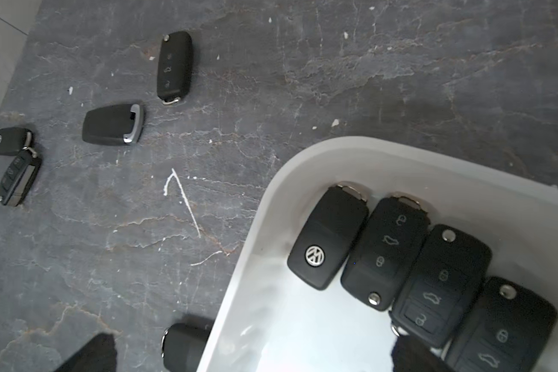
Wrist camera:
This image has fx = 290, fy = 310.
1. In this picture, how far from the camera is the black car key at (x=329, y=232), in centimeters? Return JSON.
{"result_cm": 19.0}
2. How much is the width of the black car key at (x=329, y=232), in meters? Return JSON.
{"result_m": 0.032}
